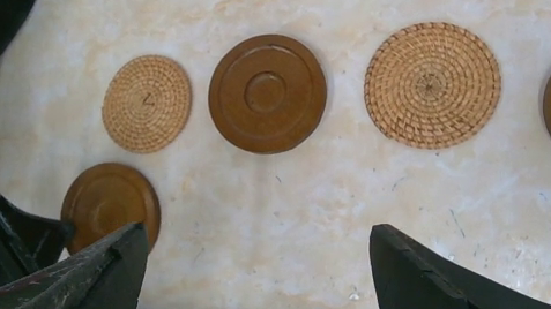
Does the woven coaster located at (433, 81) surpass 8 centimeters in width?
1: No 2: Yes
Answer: 2
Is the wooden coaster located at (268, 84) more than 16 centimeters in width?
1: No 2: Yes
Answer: 1
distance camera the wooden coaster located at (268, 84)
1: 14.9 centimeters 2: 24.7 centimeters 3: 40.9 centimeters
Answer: 3
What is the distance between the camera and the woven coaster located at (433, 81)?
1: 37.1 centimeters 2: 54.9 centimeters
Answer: 1
